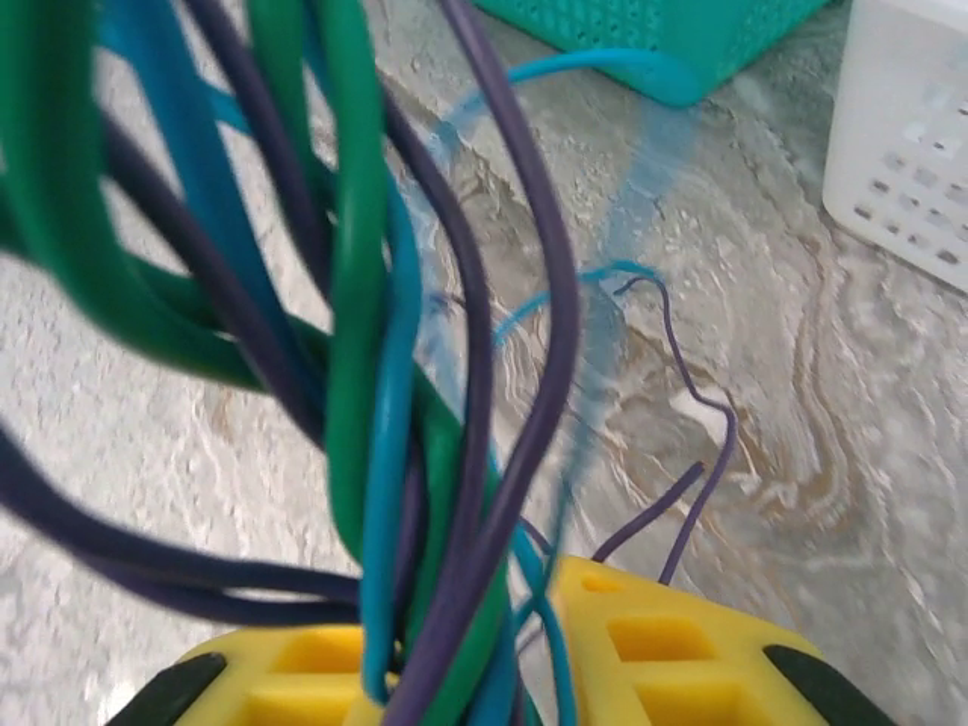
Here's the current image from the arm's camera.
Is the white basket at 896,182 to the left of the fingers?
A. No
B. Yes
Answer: A.
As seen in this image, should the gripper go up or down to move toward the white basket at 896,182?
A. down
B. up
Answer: B.
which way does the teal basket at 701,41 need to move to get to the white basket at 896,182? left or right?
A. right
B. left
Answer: A.
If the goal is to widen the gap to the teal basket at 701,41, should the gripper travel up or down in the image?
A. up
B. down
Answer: B.
